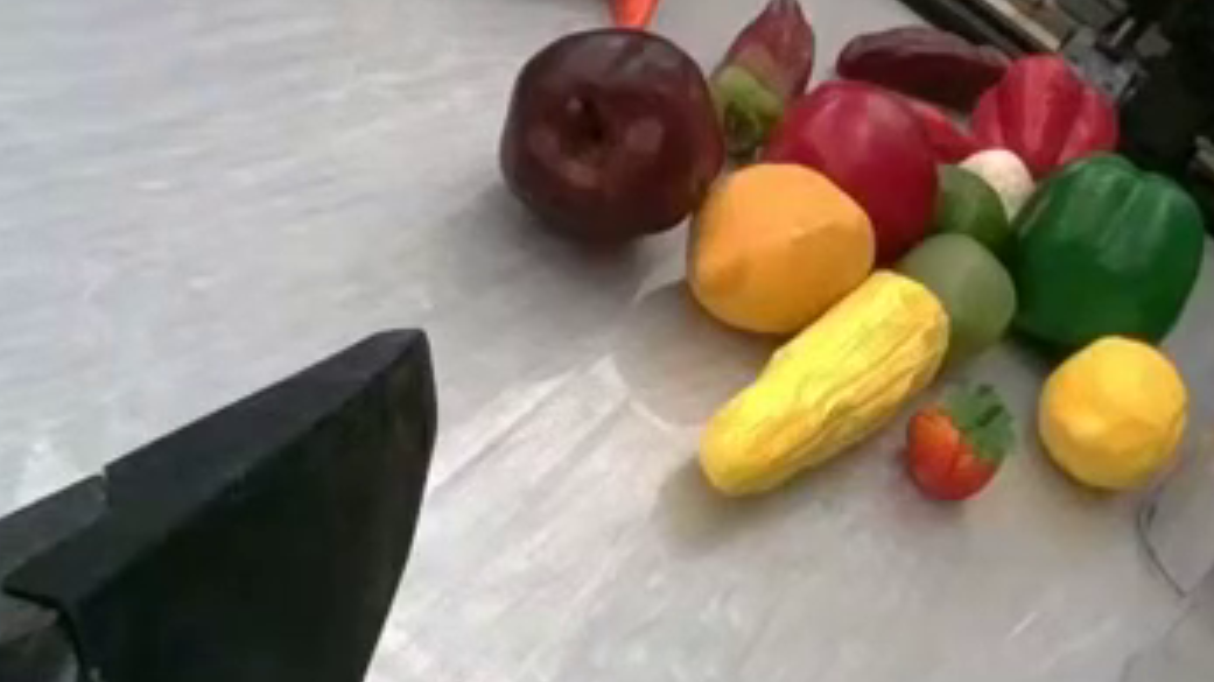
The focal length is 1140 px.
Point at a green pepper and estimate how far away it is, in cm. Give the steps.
Location: (1103, 260)
Opposite edges: (1062, 347), (1143, 172)
Span in the image = sqrt((1143 - 1062)**2 + (347 - 172)**2) = 193 px
Real span ~ 7.6 cm
Depth = focal length * real span / span in the image = 1140 * 7.6 / 193 = 44.9 cm
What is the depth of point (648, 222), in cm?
34.7
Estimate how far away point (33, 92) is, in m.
0.300
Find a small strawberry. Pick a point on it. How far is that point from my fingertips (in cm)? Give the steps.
Where the fingertips would meet: pixel (843, 388), depth ~ 11.0 cm
Small strawberry: pixel (956, 428), depth ~ 35.1 cm
Ahead = object depth - fingertip depth = 35.1 - 11.0 = 24.1 cm
Right of the fingertips ~ 5.7 cm
Down from the fingertips ~ 5.5 cm
Straight-line distance = sqrt(ahead**2 + right**2 + down**2) = sqrt(24.1**2 + 5.7**2 + 5.5**2) = 25.4 cm
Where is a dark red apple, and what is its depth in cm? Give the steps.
Location: (613, 148)
Opposite edges: (505, 134), (718, 134)
Span in the image = 718 - 505 = 213 px
Real span ~ 6.5 cm
Depth = focal length * real span / span in the image = 1140 * 6.5 / 213 = 34.8 cm
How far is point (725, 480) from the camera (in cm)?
29.7
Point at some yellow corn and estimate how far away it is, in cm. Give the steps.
Location: (841, 375)
Opposite edges: (786, 343), (862, 439)
Span in the image = sqrt((862 - 786)**2 + (439 - 343)**2) = 122 px
Real span ~ 3.5 cm
Depth = focal length * real span / span in the image = 1140 * 3.5 / 122 = 32.7 cm
